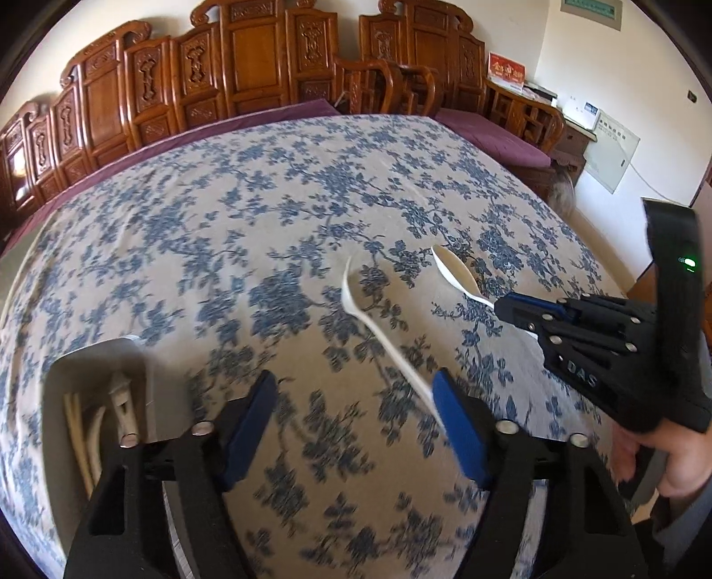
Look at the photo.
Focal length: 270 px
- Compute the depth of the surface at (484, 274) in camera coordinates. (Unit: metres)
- 0.24 metres
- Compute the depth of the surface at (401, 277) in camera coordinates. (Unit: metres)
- 0.23 metres
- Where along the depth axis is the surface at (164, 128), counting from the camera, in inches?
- 30 inches
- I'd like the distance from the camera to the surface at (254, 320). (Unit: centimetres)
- 20 centimetres
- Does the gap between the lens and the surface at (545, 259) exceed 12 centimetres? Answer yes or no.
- yes
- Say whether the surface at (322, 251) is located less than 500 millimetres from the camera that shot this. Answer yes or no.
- yes
